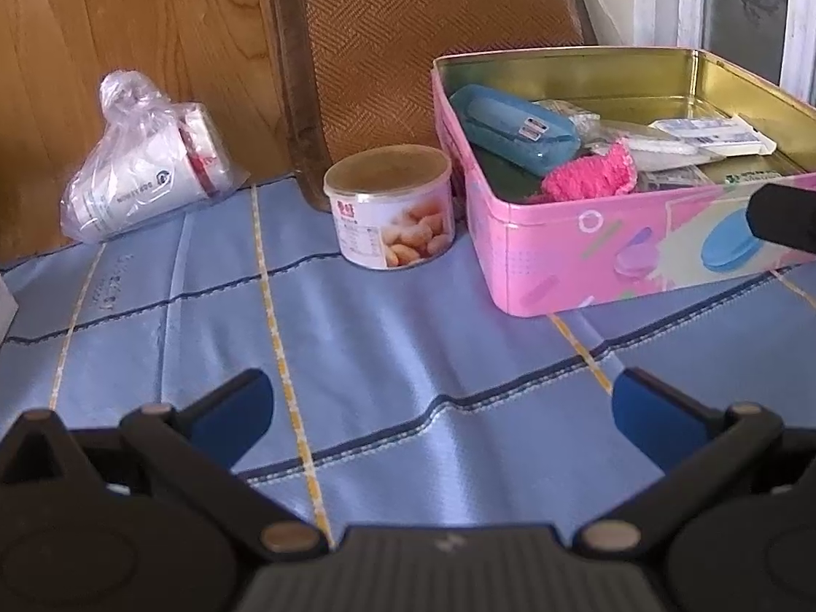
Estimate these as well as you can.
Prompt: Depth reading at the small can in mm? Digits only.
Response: 328

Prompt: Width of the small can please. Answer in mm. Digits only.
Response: 78

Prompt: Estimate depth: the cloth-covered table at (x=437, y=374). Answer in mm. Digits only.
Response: 269

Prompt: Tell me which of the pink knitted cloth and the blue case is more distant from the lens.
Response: blue case

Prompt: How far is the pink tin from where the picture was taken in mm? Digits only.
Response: 283

